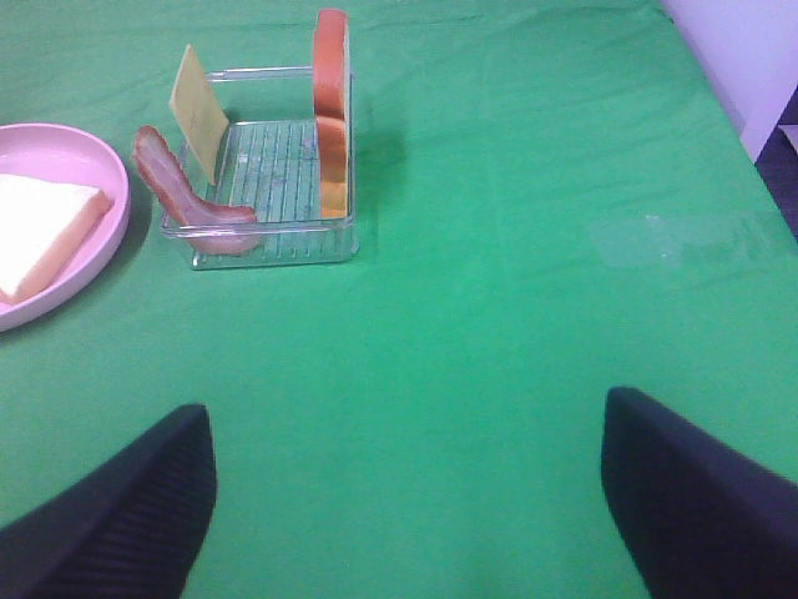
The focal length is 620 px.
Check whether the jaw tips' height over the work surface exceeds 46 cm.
nope
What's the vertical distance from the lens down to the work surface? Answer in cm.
It's 34.8 cm up.
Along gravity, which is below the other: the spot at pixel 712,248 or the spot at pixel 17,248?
It's the spot at pixel 712,248.
